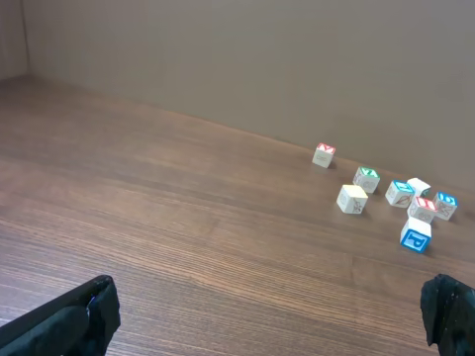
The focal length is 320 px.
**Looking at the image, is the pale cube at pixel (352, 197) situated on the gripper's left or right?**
Right.

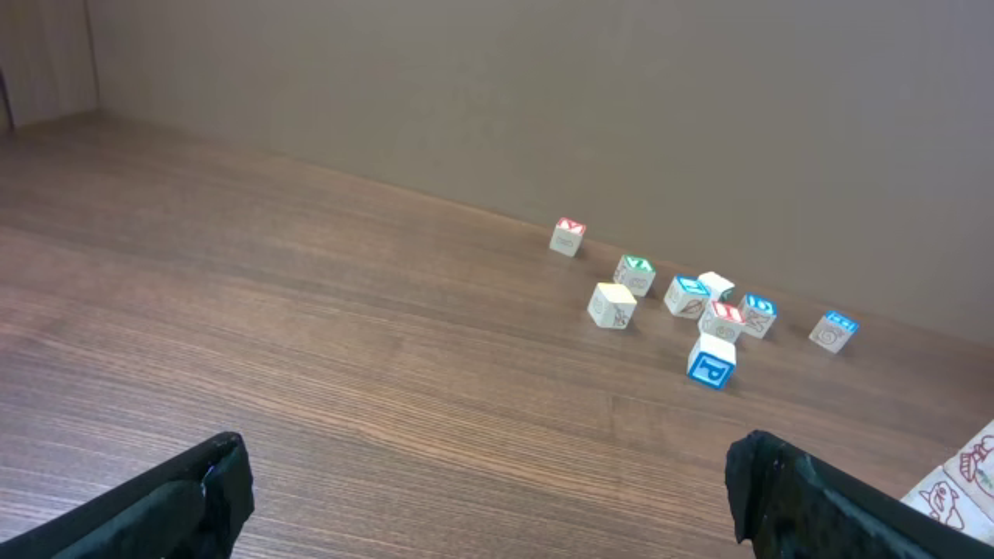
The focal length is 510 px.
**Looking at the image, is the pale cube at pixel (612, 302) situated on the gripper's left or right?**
Right.

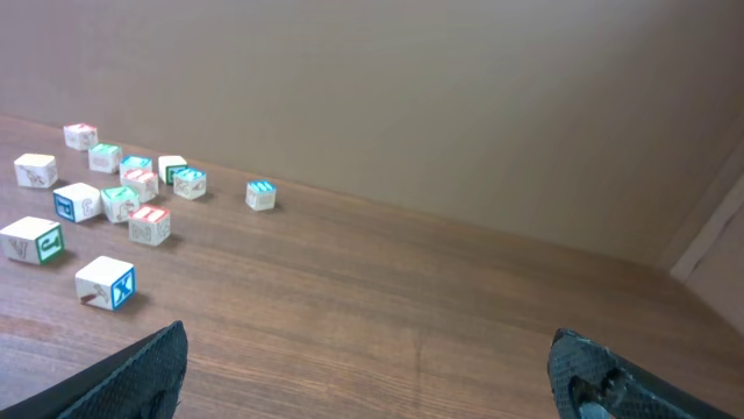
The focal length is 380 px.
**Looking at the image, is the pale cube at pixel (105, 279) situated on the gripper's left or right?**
Left.

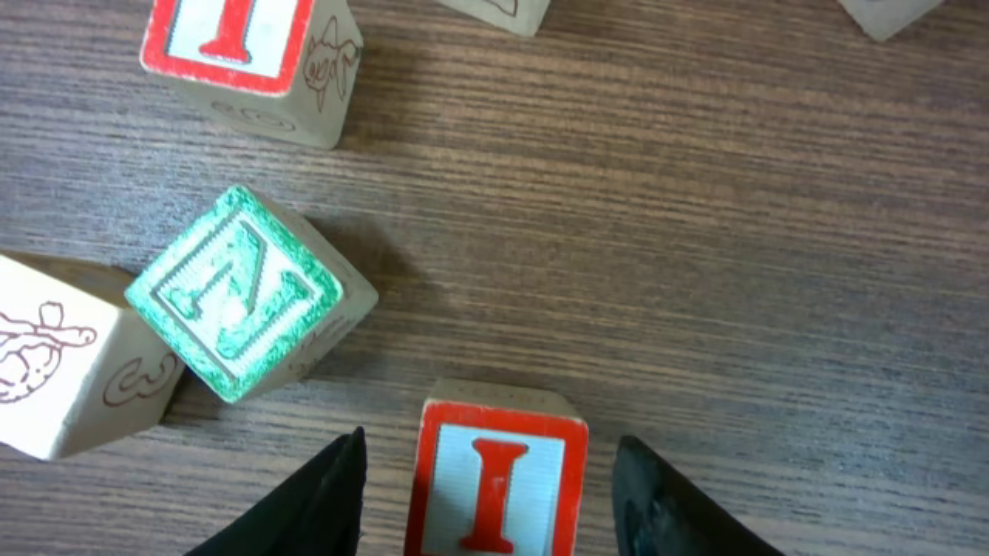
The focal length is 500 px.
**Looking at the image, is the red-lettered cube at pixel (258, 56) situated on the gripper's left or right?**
Left.

